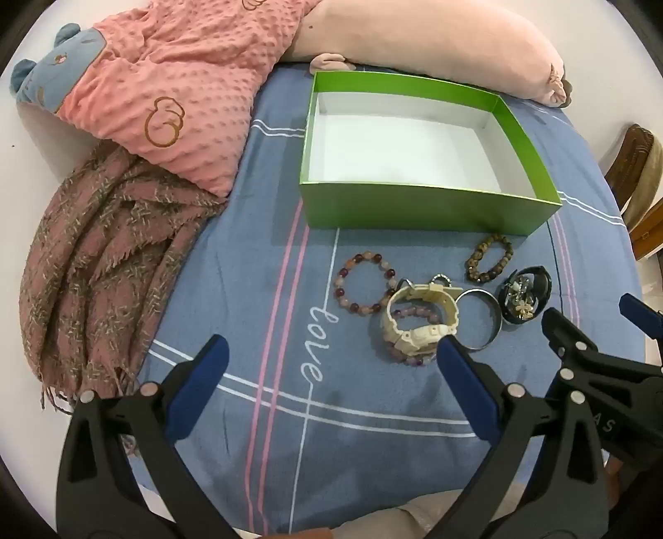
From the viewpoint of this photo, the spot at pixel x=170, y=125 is 18.8 centimeters away.
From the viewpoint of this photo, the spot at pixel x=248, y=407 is 19.6 centimeters away.
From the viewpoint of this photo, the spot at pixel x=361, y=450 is 18.0 centimeters away.
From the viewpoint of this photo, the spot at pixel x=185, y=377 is 7.1 centimeters away.
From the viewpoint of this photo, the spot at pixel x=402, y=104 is 30.5 centimeters away.
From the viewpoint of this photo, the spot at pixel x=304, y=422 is 19.2 centimeters away.
